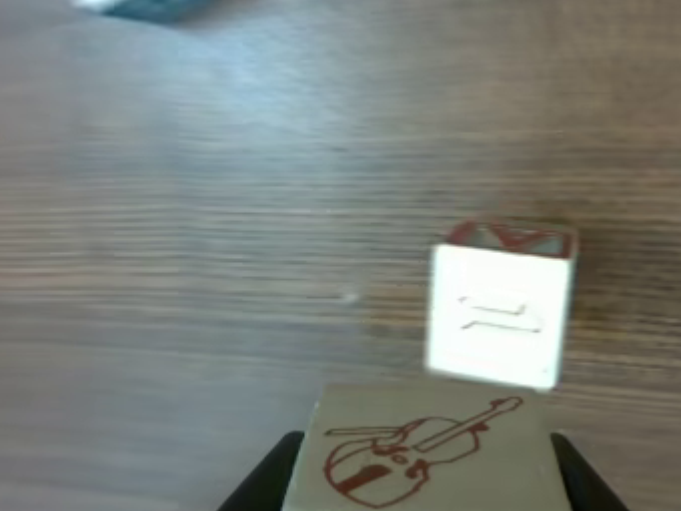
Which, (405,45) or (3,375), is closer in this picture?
(405,45)

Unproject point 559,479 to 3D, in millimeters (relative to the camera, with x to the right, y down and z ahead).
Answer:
(26, 26, 75)

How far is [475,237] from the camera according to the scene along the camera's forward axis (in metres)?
0.152

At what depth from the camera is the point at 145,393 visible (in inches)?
10.49

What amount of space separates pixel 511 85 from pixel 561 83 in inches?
0.57

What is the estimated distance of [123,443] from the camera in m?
0.277

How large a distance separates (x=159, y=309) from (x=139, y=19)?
10.3 centimetres

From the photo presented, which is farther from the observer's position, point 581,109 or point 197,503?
point 197,503

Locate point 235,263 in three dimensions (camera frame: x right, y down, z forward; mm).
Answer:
(-36, 3, 237)

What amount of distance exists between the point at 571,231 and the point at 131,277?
163 millimetres

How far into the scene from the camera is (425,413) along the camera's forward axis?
0.297 ft

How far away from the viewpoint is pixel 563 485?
0.241 ft

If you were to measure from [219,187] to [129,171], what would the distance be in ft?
0.123

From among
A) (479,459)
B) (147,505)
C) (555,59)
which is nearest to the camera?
(479,459)

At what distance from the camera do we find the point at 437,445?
0.083 m

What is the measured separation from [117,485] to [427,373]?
0.147 metres

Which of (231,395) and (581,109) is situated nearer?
(581,109)

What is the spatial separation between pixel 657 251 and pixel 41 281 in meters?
0.230

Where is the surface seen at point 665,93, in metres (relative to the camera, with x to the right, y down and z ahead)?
(0.091, -0.045, 0.169)

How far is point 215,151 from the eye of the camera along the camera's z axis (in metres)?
0.230

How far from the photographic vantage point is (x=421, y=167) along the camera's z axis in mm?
202

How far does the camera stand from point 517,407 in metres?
0.090

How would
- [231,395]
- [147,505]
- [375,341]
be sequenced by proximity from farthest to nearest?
[147,505] → [231,395] → [375,341]
